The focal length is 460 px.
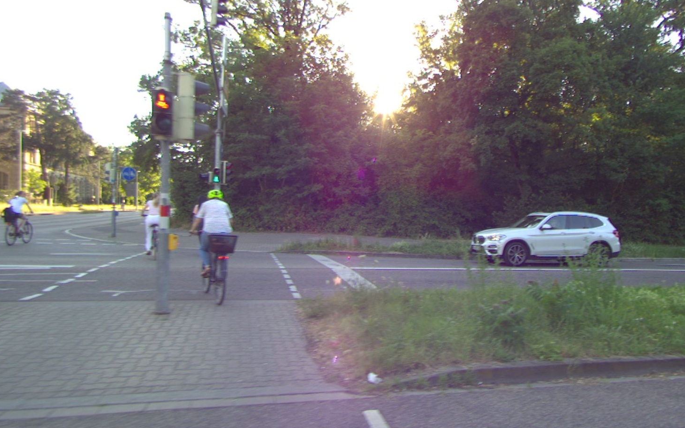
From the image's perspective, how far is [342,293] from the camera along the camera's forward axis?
6297 mm

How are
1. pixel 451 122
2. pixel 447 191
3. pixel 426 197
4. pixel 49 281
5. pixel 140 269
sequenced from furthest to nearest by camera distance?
1. pixel 426 197
2. pixel 447 191
3. pixel 451 122
4. pixel 140 269
5. pixel 49 281

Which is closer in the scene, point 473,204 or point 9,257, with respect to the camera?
point 9,257

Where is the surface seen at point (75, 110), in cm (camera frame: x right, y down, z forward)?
(-4260, -1594, 7589)

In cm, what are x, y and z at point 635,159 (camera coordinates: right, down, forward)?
(1391, -248, 2149)

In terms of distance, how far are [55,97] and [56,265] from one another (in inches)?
3139

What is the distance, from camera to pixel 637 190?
22964 millimetres

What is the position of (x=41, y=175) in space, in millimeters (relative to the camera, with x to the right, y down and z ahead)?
(-49092, -6006, 77705)

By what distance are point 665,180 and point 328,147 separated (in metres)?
17.9

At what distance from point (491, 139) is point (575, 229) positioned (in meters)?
8.08

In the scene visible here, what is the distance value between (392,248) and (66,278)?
10380mm

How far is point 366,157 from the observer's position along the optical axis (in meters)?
26.5

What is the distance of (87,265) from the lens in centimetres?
989

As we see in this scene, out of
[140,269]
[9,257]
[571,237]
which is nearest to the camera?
[140,269]

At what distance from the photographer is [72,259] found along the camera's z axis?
1077 cm

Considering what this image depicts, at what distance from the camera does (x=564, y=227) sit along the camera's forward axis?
45.9ft

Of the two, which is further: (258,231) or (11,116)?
(11,116)

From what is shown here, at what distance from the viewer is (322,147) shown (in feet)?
73.2

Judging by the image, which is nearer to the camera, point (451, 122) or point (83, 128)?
point (451, 122)

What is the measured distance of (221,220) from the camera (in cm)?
702

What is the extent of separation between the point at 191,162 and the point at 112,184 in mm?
8491

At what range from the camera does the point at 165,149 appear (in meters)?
6.16

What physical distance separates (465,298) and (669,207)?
23.3 metres
